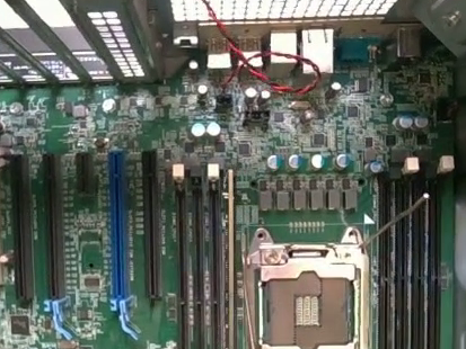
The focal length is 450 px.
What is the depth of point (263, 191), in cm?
27.3
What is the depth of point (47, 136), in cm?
27.9
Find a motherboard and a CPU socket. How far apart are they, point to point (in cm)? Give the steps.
Motherboard: at (165, 245), depth ≈ 28.1 cm
CPU socket: at (305, 291), depth ≈ 27.6 cm
Gap across the image ≈ 9.2 cm
Depth gap = 28.1 − 27.6 = 0.5 cm
Distance = √(gap across the image² + depth gap²) = √(9.2² + 0.5²) = 9.2 cm
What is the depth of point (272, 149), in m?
0.276
